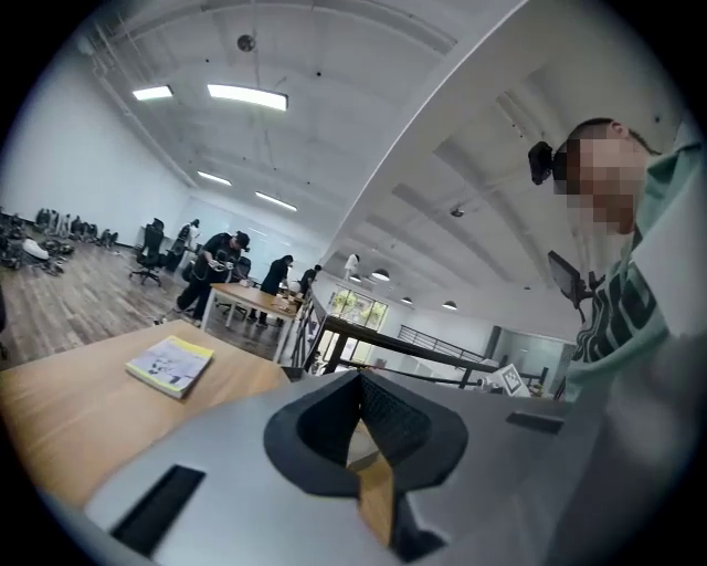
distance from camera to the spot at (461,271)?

563.8 cm

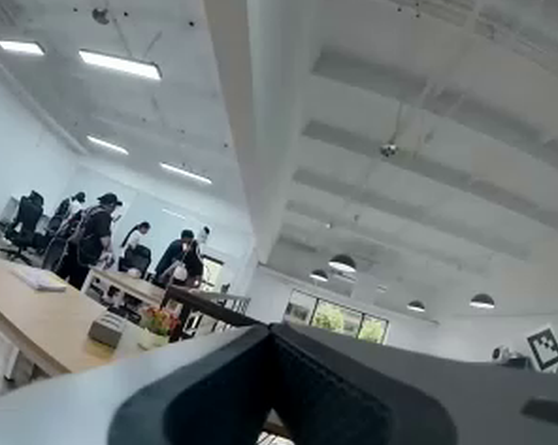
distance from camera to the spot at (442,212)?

516.4 cm

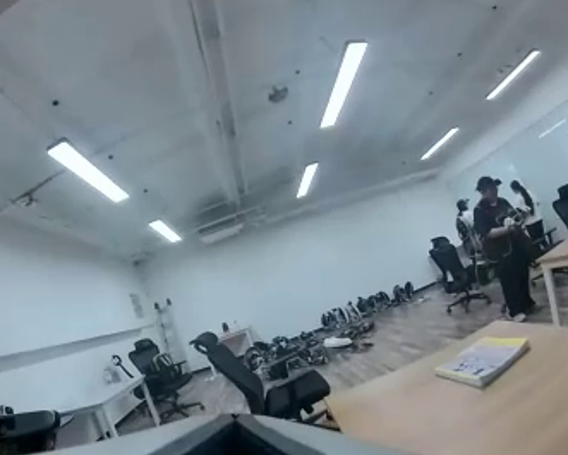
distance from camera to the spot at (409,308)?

485.0 cm

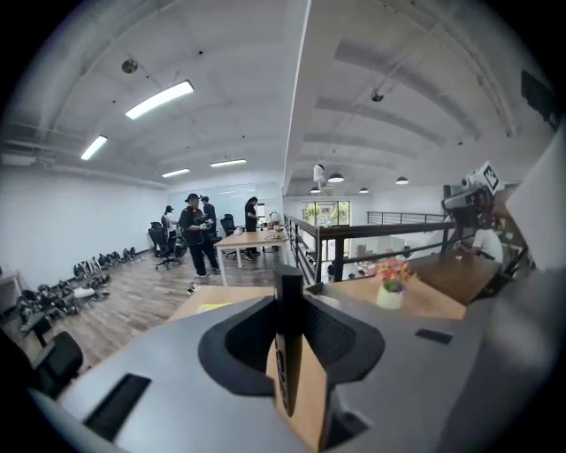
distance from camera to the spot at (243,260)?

317.3 cm

